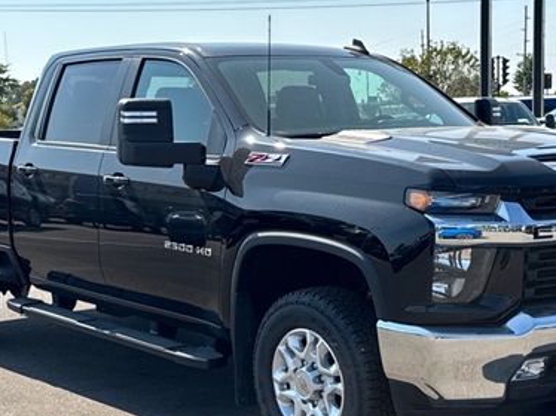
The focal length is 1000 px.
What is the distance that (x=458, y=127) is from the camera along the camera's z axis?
5533 millimetres

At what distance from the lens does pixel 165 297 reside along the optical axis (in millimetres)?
5396

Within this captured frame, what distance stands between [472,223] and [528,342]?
525 mm

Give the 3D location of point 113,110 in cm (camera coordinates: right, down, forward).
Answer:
(-97, -57, 594)

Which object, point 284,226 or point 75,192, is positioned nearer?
point 284,226

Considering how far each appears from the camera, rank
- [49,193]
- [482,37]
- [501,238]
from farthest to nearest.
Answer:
[482,37] > [49,193] > [501,238]

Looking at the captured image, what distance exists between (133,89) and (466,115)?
6.53 feet

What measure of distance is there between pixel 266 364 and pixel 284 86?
1.54m

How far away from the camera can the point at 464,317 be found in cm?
400

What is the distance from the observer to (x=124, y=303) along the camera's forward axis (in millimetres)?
5757

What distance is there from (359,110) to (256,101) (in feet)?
2.10

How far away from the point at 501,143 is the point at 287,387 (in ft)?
5.00

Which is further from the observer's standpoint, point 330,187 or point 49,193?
point 49,193

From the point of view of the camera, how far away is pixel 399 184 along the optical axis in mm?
4150

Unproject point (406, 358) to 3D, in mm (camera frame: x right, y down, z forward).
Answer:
(526, 617, 4056)

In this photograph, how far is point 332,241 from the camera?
14.3 ft

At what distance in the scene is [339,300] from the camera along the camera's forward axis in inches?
176

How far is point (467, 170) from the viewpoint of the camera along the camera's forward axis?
4.09 m

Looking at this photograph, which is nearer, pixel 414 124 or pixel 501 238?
pixel 501 238

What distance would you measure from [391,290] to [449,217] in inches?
15.2

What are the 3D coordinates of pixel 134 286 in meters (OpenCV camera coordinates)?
(-0.80, 0.44, 5.61)

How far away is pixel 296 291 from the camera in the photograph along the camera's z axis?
15.4 feet

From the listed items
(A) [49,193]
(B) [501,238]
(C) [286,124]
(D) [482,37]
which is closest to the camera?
(B) [501,238]
